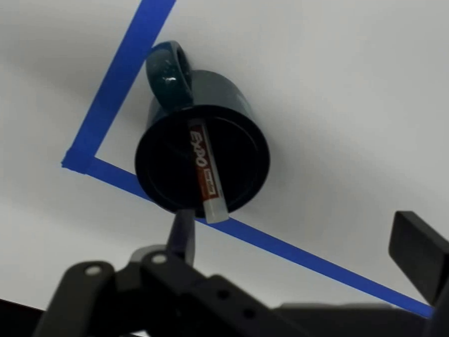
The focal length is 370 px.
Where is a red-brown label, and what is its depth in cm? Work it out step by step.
Pixel: (198, 139)
Endpoints: (194, 125), (210, 198)
Size in the image = sqrt((210 - 194)^2 + (198 - 125)^2) = 75 px
Actual size: about 6.3 cm
Distance = focal length * actual size / size in the image = 370 * 6.3 / 75 = 31.1 cm
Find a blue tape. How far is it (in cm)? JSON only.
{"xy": [80, 160], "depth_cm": 37.2}
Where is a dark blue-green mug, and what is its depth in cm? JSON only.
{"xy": [196, 94], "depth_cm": 27.5}
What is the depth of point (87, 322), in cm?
8.8
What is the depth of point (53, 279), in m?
0.465
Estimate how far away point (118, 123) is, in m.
0.353
